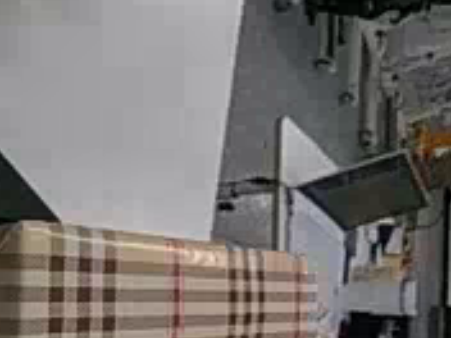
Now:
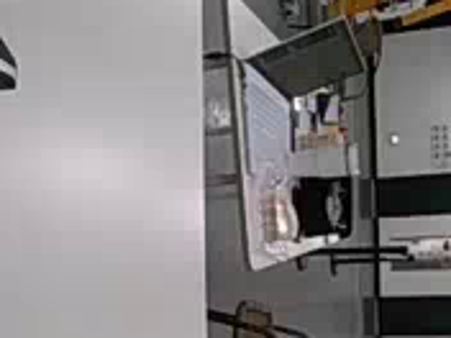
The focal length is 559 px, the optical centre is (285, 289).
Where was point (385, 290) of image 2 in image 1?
out of view
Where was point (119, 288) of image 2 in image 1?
out of view
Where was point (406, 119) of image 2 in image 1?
out of view
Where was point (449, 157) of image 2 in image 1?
out of view
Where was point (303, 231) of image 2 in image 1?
out of view
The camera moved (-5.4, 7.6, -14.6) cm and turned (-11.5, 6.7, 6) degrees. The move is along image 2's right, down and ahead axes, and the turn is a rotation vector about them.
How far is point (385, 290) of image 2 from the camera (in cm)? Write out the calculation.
Match in image 1: out of view, so can't triangulate
Depth by eye ≈ 920.3 cm
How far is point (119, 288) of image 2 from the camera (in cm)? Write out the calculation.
Match in image 1: out of view, so can't triangulate
Depth by eye ≈ 50.2 cm
